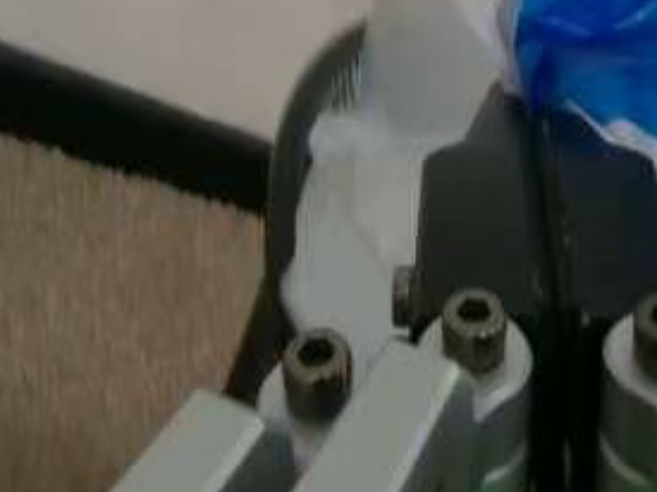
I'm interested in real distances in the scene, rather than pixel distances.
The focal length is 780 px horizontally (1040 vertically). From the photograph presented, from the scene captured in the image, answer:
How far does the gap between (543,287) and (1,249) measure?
1.473 feet

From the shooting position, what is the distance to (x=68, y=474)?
0.444 m

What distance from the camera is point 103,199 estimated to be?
0.536 meters

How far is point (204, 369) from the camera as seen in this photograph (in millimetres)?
510

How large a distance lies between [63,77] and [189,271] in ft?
0.398

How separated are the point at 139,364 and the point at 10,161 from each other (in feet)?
0.427

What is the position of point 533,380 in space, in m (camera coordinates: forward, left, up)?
(0.096, -0.026, -0.013)

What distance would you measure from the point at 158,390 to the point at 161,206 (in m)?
0.106

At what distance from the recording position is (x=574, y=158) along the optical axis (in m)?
0.114

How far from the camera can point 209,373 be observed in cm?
51.0

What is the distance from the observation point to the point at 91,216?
1.731ft

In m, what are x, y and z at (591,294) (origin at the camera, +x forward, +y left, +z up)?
(0.094, -0.033, -0.005)

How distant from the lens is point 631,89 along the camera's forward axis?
116 millimetres

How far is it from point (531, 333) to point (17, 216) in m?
0.463

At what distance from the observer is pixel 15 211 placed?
50.7cm

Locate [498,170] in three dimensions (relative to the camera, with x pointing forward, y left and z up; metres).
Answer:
(0.116, -0.026, 0.009)

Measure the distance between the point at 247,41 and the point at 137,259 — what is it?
0.125 metres

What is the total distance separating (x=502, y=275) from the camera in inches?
3.92
